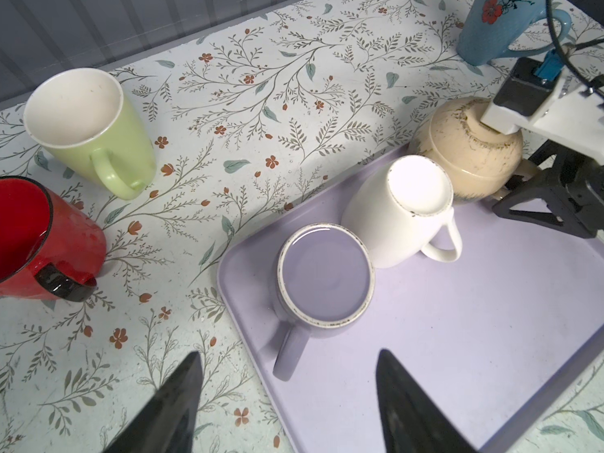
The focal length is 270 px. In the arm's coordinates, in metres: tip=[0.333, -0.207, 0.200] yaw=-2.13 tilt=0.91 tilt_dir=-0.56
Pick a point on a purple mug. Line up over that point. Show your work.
Purple mug: pixel (324, 266)
Spot straight below the gripper: (285, 358)
Offset right in the picture ≈ 0.029 m
Offset up in the picture ≈ 0.059 m
Picture right, in the arm's axes = (cos(yaw), sin(yaw)) = (cos(-2.13), sin(-2.13)) = (-0.531, -0.848)
Picture up, in the arm's axes = (-sin(yaw), cos(yaw)) = (0.848, -0.531)
Move = offset right × picture right + offset up × picture up = 0.029 × (-0.531, -0.848) + 0.059 × (0.848, -0.531) = (0.035, -0.056) m
Goal = tip + move = (0.333, -0.207) + (0.035, -0.056) = (0.368, -0.263) m
Length of the move = √(0.035² + (-0.056)²) = 0.066 m
Lined up already (within 0.02 m)? 0.066 ≥ 0.02, so no
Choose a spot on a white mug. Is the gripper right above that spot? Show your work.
White mug: pixel (398, 212)
Spot straight below the gripper: (285, 358)
Offset right in the picture ≈ 0.087 m
Offset up in the picture ≈ 0.095 m
Picture right, in the arm's axes = (cos(yaw), sin(yaw)) = (cos(-2.13), sin(-2.13)) = (-0.531, -0.848)
Picture up, in the arm's axes = (-sin(yaw), cos(yaw)) = (0.848, -0.531)
Move = offset right × picture right + offset up × picture up = 0.087 × (-0.531, -0.848) + 0.095 × (0.848, -0.531) = (0.034, -0.124) m
Goal = tip + move = (0.333, -0.207) + (0.034, -0.124) = (0.367, -0.331) m
Length of the move = √(0.034² + (-0.124)²) = 0.129 m
Lined up (within 0.02 m)? 0.129 ≥ 0.02, so no
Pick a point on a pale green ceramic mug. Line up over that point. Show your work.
Pale green ceramic mug: pixel (80, 119)
Spot straight below the gripper: (285, 358)
Offset right in the picture ≈ -0.210 m
Offset up in the picture ≈ 0.206 m
Picture right, in the arm's axes = (cos(yaw), sin(yaw)) = (cos(-2.13), sin(-2.13)) = (-0.531, -0.848)
Picture up, in the arm's axes = (-sin(yaw), cos(yaw)) = (0.848, -0.531)
Move = offset right × picture right + offset up × picture up = -0.210 × (-0.531, -0.848) + 0.206 × (0.848, -0.531) = (0.286, 0.069) m
Goal = tip + move = (0.333, -0.207) + (0.286, 0.069) = (0.619, -0.138) m
Length of the move = √(0.286² + 0.069²) = 0.294 m
Lined up already (within 0.02 m)? 0.294 ≥ 0.02, so no
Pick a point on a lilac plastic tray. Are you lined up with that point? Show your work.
Lilac plastic tray: pixel (498, 324)
Spot straight below the gripper: (285, 358)
Offset right in the picture ≈ 0.215 m
Offset up in the picture ≈ 0.026 m
Picture right, in the arm's axes = (cos(yaw), sin(yaw)) = (cos(-2.13), sin(-2.13)) = (-0.531, -0.848)
Picture up, in the arm's axes = (-sin(yaw), cos(yaw)) = (0.848, -0.531)
Move = offset right × picture right + offset up × picture up = 0.215 × (-0.531, -0.848) + 0.026 × (0.848, -0.531) = (-0.092, -0.196) m
Goal = tip + move = (0.333, -0.207) + (-0.092, -0.196) = (0.241, -0.403) m
Length of the move = √((-0.092)² + (-0.196)²) = 0.217 m
Lined up (within 0.02 m)? 0.217 ≥ 0.02, so no
